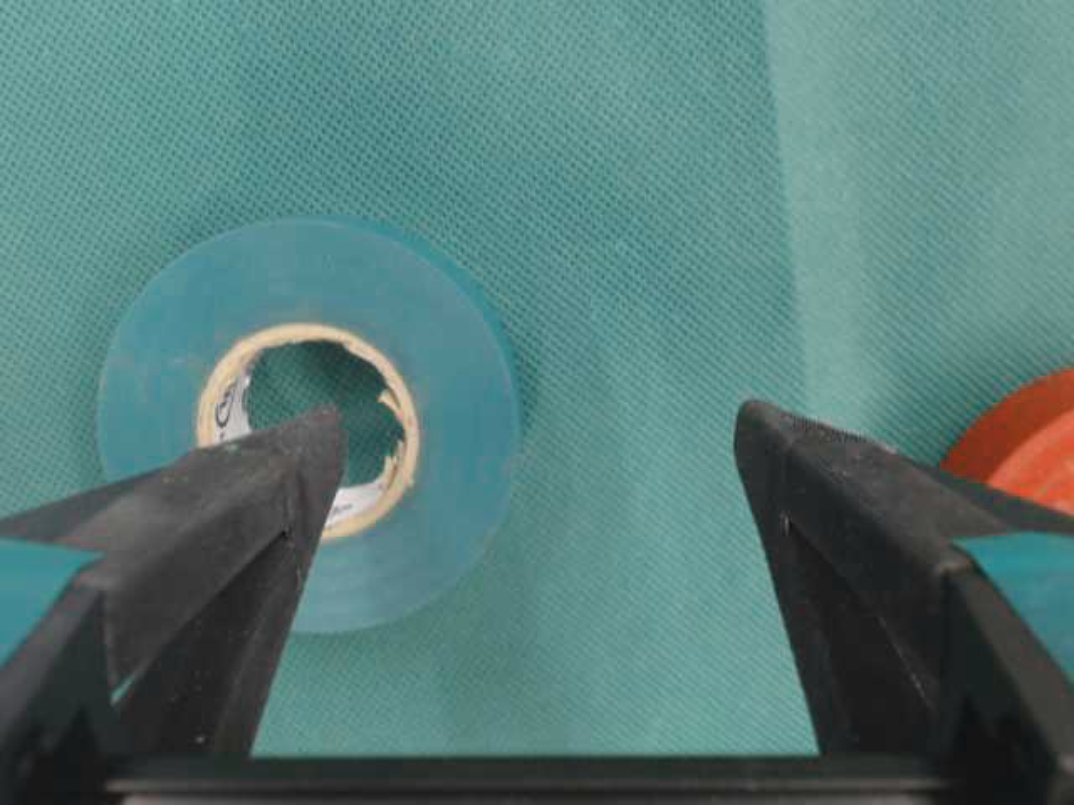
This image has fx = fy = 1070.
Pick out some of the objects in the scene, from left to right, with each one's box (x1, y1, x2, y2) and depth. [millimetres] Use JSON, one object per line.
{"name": "clear blue tape roll", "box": [97, 218, 520, 632], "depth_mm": 180}
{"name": "red round object", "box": [941, 369, 1074, 513], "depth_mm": 183}

